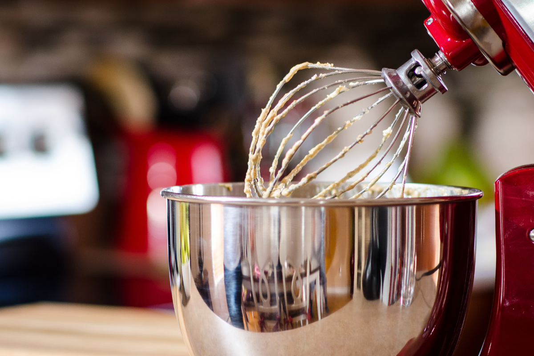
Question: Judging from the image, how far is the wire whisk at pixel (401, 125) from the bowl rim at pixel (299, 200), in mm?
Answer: 133 millimeters.

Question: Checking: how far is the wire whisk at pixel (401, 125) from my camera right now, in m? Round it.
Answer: 0.57 meters.

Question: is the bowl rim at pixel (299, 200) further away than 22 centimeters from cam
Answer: Yep.

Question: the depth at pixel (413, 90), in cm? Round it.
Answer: 53 centimeters.

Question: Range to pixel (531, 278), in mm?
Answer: 540 millimeters.

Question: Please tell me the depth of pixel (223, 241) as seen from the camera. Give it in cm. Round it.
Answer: 50 centimeters.

